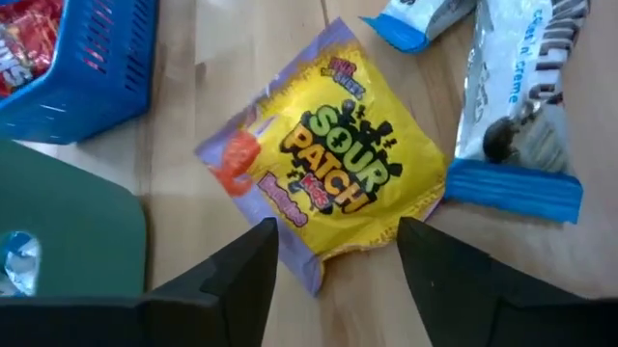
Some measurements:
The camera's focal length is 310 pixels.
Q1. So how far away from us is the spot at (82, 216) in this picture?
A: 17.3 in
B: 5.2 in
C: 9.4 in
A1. B

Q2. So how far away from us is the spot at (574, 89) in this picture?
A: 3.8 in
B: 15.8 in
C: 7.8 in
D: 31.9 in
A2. A

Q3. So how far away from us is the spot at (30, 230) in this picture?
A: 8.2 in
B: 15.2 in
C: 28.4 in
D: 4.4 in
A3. D

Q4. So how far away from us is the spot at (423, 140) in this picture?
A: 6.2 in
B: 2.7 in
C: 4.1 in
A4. C

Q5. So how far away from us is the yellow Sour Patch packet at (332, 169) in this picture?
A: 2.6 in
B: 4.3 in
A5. B

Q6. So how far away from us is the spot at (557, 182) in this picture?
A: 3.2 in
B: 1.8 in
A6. A

